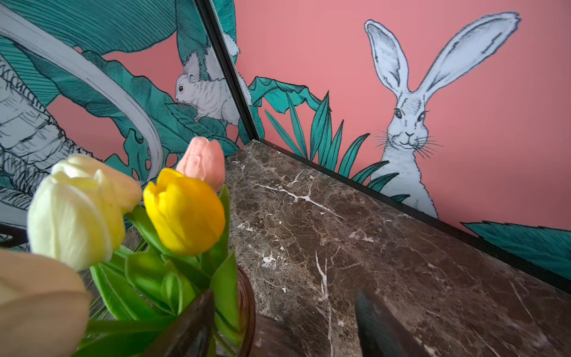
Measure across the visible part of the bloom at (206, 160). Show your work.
Physical size ≈ 3.4 cm
Edges: (186, 150), (224, 170)
Size in the image = √((224 - 186)² + (170 - 150)²) = 43 px
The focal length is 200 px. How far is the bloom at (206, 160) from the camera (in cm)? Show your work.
Distance from the camera = focal length · physical size / size in the image = 200 · 3.4 / 43 = 15.8 cm
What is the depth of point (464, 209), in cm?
34.0
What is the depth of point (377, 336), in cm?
7.2
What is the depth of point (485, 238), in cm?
33.8
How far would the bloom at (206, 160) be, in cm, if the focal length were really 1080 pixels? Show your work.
Distance from the camera = focal length · physical size / size in the image = 1080 · 3.4 / 43 = 85.4 cm
